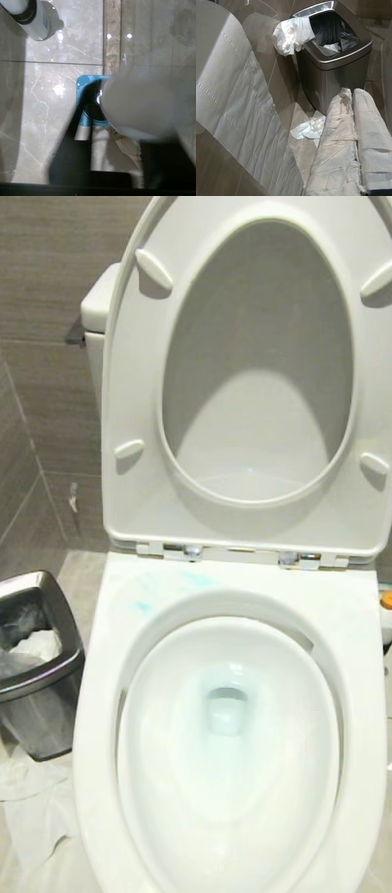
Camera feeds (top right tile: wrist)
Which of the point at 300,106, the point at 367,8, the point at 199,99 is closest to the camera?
the point at 199,99

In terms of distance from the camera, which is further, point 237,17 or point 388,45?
point 388,45

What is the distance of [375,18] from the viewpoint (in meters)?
1.168

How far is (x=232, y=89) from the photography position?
0.236 m

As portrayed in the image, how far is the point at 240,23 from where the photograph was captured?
473mm

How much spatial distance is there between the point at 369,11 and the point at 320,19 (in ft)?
1.781

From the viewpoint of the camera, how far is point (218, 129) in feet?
0.715

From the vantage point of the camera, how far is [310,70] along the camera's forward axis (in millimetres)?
684

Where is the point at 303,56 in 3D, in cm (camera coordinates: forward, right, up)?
(68.2, 2.8, 11.6)

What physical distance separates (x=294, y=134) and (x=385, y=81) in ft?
1.281

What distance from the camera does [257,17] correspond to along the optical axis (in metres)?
0.538

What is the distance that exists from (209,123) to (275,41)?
45.8 cm

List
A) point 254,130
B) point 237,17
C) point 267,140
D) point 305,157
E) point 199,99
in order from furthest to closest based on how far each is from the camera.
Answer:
point 305,157 > point 237,17 > point 267,140 > point 254,130 > point 199,99

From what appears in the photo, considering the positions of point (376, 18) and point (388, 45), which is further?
point (376, 18)

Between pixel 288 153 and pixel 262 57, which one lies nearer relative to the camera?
pixel 288 153

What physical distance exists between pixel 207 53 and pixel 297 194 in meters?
0.492

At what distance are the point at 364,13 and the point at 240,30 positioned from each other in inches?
41.96

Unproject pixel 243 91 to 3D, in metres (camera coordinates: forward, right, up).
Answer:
(0.258, -0.051, 0.006)

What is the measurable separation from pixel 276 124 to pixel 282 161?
96 mm

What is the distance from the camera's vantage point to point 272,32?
631 millimetres

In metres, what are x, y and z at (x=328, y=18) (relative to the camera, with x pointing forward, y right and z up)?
(0.742, 0.109, 0.245)

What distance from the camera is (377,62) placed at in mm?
1004

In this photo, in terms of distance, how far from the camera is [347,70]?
0.650m
